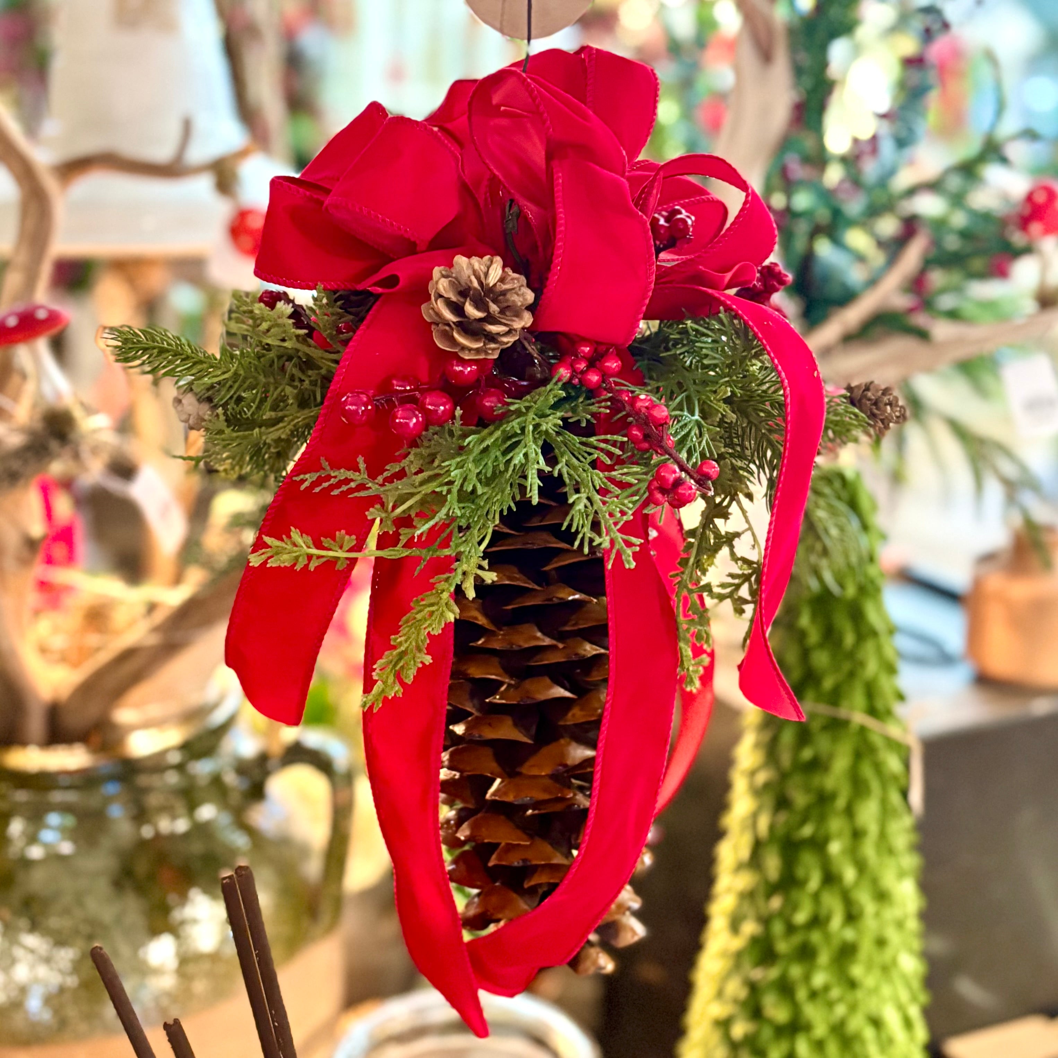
Question: I'd like the distance from the camera to the wooden stick at (140, 656). Report lengths in centimeters.
Answer: 117.0 centimeters

Question: which of the red velvet ribbon bow at (597, 300) and the spot at pixel (801, 220) does the camera see from farther away
Answer: the spot at pixel (801, 220)

Question: What's the distance between the wooden stick at (140, 656) and the red velvet ribbon bow at (597, 300)? Report lengths in centimeters.
Answer: 60.6 centimeters

Question: Next, the distance between the green cedar sprig at (472, 506) and the spot at pixel (801, 220). Report lengths in centimeters.
Answer: 75.3 centimeters

Question: Is the red ribbon tail at (784, 501) or is the spot at pixel (943, 849) the farther one from the camera?
Answer: the spot at pixel (943, 849)

Question: Check which of the spot at pixel (754, 777) and the green cedar sprig at (472, 506) is farther from the camera.
Answer: the spot at pixel (754, 777)

